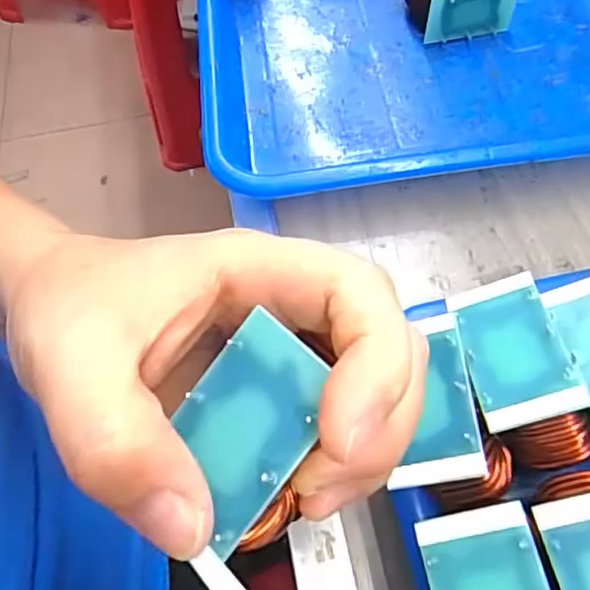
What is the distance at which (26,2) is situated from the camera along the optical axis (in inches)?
54.34

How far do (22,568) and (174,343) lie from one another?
15.6cm

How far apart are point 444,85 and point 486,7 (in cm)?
5.0

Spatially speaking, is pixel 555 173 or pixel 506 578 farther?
pixel 555 173

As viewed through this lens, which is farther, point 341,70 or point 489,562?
point 341,70

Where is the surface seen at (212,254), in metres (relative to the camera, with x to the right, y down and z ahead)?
(-0.021, -0.011, 0.152)

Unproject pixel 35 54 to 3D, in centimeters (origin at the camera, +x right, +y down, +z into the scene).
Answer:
(-68.2, -63.1, 151.1)

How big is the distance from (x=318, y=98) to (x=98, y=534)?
9.25 inches

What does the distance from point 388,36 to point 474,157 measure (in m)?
0.116

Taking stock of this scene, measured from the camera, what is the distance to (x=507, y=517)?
0.174m

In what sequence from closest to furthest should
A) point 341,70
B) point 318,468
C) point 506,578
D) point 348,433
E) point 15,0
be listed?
point 348,433
point 318,468
point 506,578
point 341,70
point 15,0

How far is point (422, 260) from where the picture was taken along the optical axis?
27.6cm

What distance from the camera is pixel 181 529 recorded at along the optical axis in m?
0.128

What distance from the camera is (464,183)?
29.0 centimetres

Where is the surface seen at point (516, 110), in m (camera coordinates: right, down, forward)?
(0.114, -0.096, 0.303)

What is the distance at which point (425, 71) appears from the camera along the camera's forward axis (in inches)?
12.62

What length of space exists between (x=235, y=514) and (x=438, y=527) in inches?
2.87

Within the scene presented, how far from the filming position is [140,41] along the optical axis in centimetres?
105.4

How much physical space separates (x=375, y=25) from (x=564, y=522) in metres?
0.275

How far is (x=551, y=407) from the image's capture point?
185mm

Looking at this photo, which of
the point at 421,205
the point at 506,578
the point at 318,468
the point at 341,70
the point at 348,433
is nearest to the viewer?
the point at 348,433

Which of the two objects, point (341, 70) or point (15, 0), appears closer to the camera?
point (341, 70)

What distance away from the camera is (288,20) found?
0.346 meters
